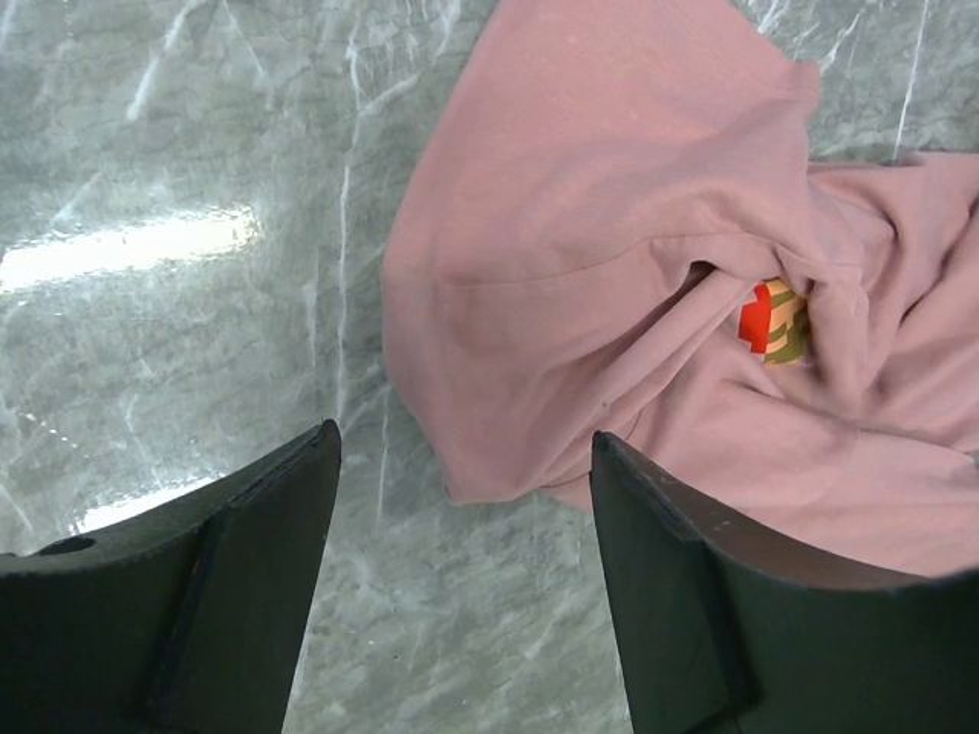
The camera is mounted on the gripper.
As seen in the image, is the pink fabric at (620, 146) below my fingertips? no
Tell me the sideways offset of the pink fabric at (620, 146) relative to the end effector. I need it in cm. right by 6.5 cm
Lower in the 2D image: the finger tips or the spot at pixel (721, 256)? the finger tips
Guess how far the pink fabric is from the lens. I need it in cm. 27.4 cm
